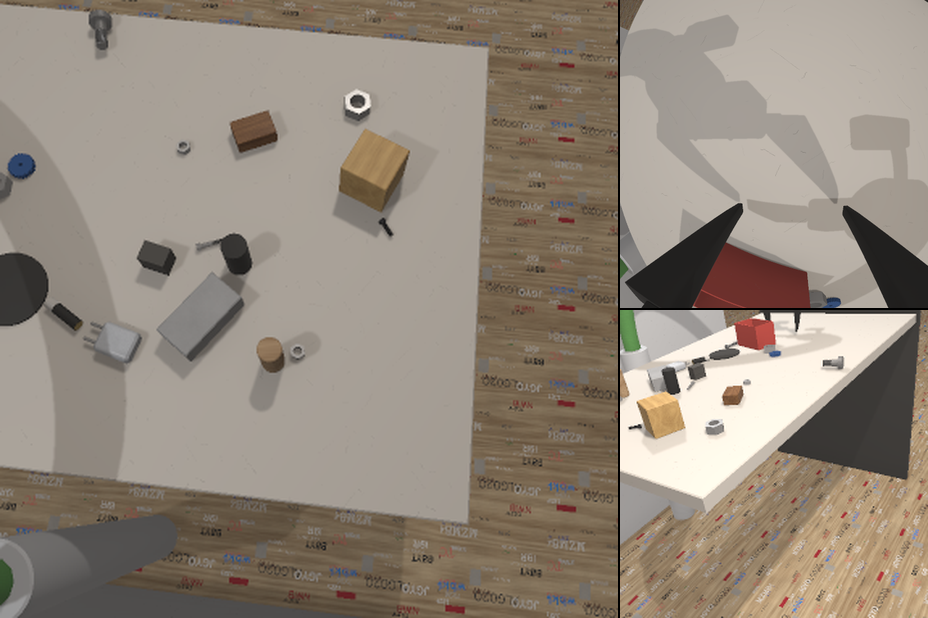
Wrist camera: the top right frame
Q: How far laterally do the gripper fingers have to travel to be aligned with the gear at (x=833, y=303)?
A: right 6.1 cm
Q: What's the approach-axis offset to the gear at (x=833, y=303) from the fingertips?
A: 0.9 cm
